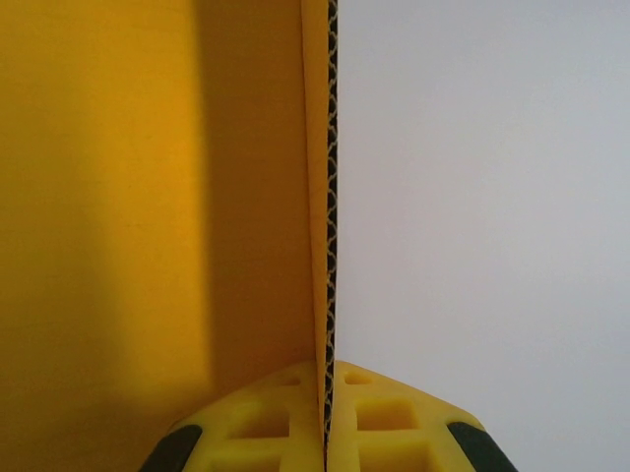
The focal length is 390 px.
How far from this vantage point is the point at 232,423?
6.7 cm

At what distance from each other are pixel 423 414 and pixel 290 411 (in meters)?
0.023

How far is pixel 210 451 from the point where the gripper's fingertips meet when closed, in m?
0.040

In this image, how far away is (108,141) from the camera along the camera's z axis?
0.086 m

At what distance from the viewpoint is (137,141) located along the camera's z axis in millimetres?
87

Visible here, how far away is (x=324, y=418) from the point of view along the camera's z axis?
0.062 meters

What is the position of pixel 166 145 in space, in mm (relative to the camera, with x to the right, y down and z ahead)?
(-34, -21, 88)

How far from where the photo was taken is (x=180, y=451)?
58mm

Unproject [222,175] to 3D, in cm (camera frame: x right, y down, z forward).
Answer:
(-2.2, -1.4, 9.0)

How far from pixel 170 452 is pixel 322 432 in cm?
2.4

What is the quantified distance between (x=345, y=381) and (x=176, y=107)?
0.071m

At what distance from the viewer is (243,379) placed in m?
0.102

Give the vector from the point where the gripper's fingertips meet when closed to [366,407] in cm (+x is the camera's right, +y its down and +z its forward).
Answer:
(0.8, -0.3, -2.2)

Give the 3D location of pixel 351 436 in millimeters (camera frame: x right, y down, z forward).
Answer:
(6, 32, 61)

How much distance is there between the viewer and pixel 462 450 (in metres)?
0.057

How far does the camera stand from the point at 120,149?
87mm

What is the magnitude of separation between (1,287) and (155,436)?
51mm

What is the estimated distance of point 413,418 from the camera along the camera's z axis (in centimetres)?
6.7
